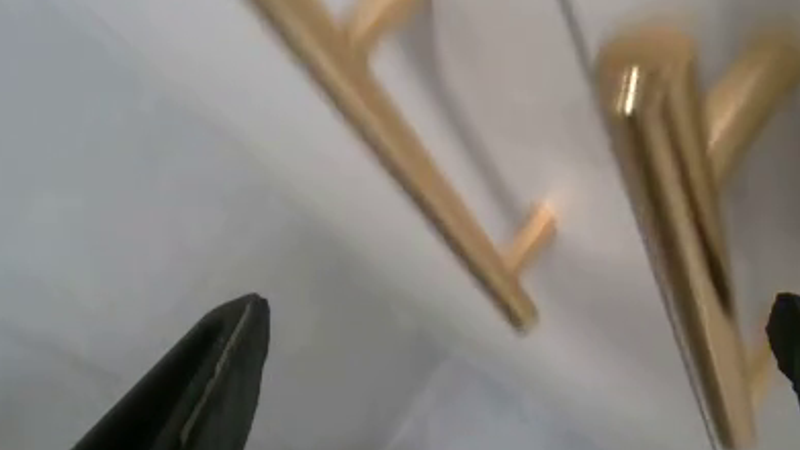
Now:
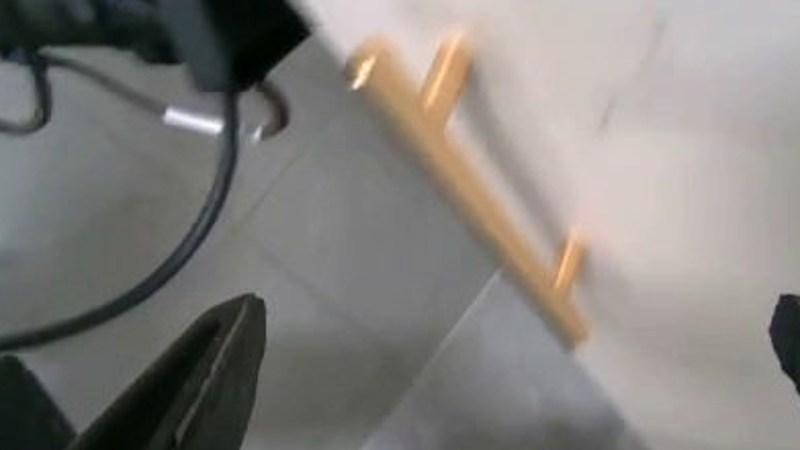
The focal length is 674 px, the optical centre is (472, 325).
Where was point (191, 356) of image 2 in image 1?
on the gripper
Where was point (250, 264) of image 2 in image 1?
hidden
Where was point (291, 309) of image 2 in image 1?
out of view
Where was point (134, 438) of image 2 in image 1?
on the gripper
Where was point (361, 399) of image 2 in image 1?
out of view
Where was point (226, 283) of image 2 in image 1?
hidden
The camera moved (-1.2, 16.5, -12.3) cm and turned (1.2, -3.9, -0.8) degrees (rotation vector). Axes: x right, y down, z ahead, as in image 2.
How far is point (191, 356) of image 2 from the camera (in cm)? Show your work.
In image 1: it moves with the camera, so can't triangulate
Estimated depth ~ 14.0 cm
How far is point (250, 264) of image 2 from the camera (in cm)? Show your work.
In image 1: hidden, so can't triangulate
Estimated depth ~ 74.8 cm
